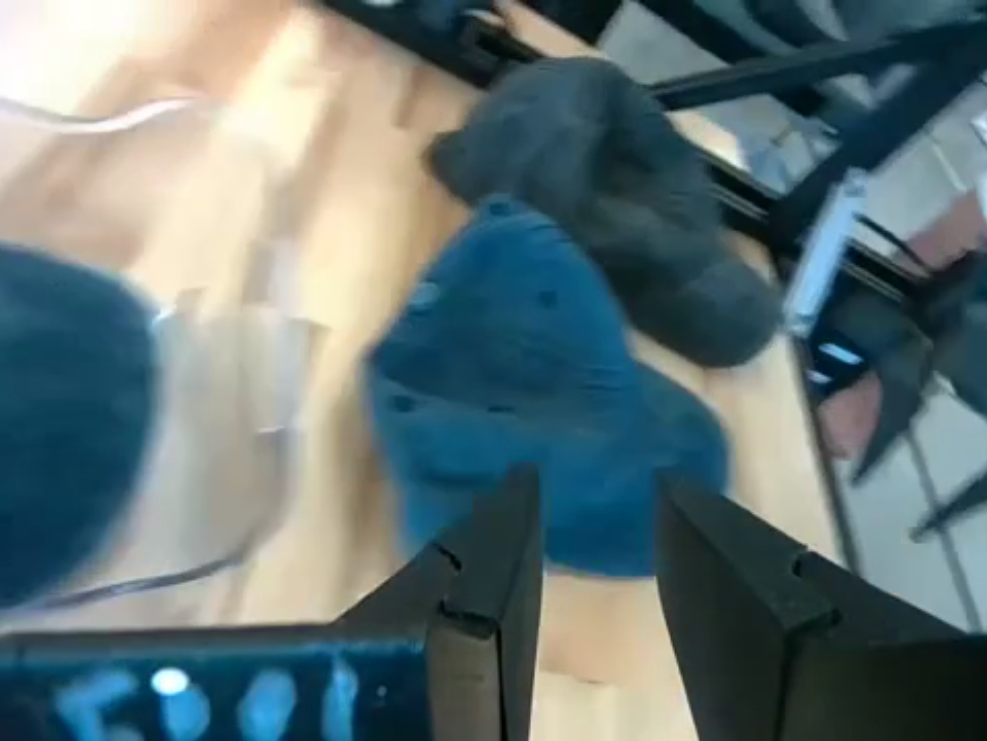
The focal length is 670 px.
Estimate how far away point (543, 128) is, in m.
0.413
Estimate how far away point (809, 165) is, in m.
0.588
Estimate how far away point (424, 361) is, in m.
0.316
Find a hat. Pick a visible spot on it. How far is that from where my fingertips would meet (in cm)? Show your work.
Where the fingertips would meet: pixel (606, 493), depth ≈ 11.0 cm
Hat: pixel (568, 143), depth ≈ 41.5 cm
Forward = object depth - fingertip depth = 41.5 - 11.0 = 30.5 cm
Right of the fingertips ≈ 0.5 cm
Down from the fingertips ≈ -16.5 cm
Distance = sqrt(forward^2 + right^2 + down^2) = sqrt(30.5^2 + 0.5^2 + (-16.5)^2) = 34.7 cm
